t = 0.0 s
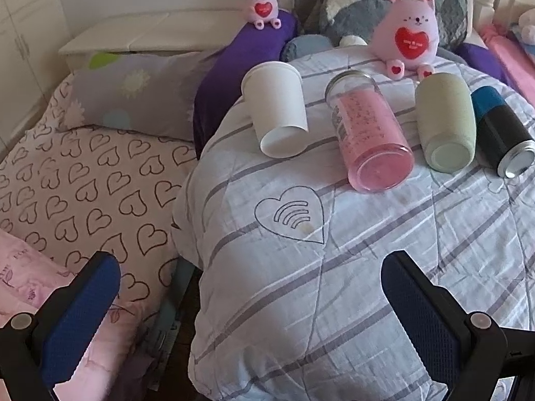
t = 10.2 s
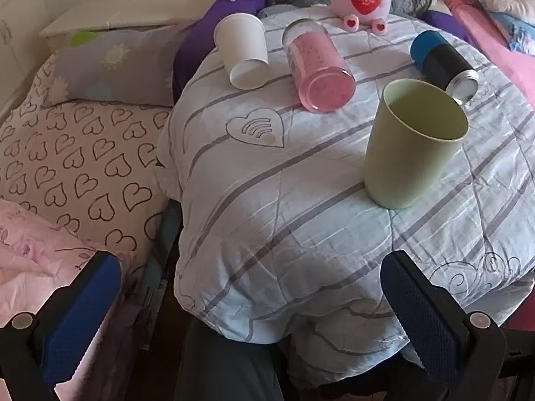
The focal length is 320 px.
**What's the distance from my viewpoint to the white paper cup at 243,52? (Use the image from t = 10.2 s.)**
About 371 mm from the camera.

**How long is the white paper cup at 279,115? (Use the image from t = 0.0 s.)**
Roughly 111 mm.

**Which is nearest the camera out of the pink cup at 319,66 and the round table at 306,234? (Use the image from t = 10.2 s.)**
It's the round table.

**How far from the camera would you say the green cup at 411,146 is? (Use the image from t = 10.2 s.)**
I'd estimate 211 mm.

